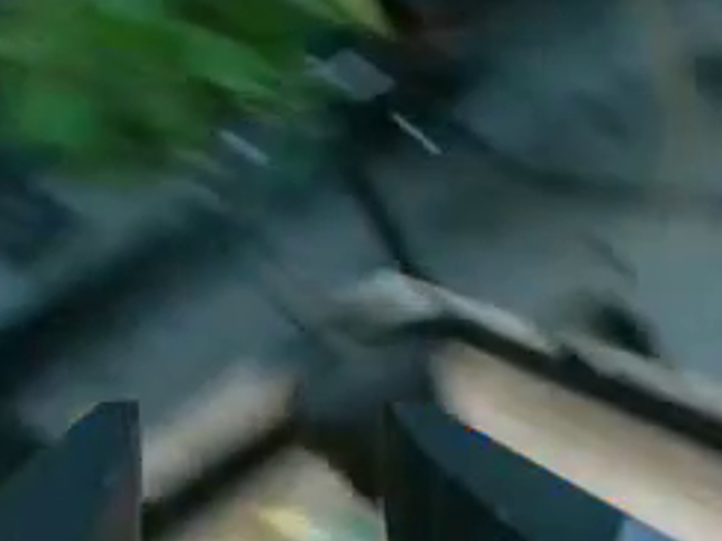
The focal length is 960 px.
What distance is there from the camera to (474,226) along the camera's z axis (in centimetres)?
336.9

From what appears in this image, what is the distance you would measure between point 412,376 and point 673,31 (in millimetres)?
3907

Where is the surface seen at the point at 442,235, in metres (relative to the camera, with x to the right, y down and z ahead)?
(0.263, -0.124, 3.450)

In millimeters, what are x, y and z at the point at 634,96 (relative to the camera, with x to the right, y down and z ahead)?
(989, -652, 3809)

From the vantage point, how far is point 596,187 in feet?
10.56

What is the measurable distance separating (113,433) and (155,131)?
16.31 inches

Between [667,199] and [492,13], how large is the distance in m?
0.83

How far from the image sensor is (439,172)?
3886mm

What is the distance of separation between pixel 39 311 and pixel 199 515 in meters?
0.39

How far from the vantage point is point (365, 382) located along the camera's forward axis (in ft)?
2.02

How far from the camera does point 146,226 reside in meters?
1.07

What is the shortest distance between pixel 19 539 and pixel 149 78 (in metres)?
0.43

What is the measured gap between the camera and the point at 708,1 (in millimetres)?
4236

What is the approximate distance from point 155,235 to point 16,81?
58.6 centimetres

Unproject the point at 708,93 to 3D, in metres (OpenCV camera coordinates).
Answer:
(1.149, -0.604, 3.511)

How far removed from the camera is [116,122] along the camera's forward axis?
48.1 cm

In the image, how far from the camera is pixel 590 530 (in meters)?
0.08

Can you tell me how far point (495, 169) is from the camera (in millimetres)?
3774
